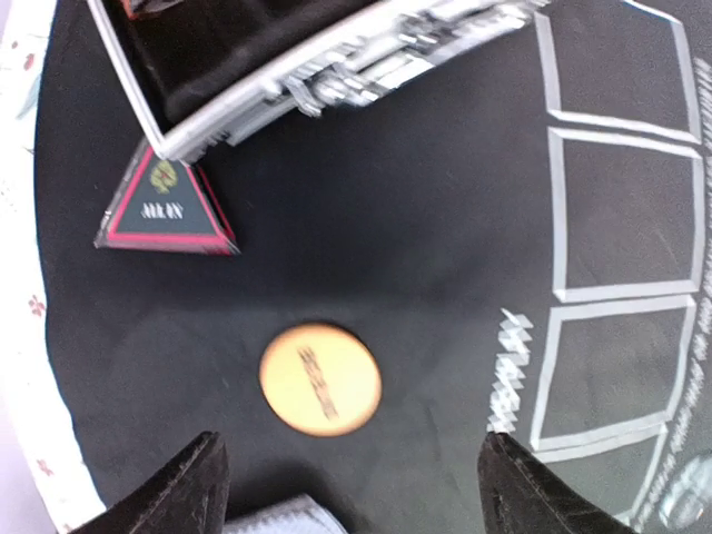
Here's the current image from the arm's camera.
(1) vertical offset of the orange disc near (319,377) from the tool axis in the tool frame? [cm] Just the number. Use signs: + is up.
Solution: -2.1
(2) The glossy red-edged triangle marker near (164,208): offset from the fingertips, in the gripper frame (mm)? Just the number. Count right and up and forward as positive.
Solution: -77, 46, 74
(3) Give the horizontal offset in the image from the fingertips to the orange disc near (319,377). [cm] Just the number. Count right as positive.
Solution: -1.4
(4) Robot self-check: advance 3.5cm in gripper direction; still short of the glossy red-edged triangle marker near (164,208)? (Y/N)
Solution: Y.
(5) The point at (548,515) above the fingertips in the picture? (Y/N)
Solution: N.
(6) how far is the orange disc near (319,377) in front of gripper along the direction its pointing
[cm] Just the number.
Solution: 5.4
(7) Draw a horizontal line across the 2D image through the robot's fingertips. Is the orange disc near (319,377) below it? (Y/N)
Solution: N.
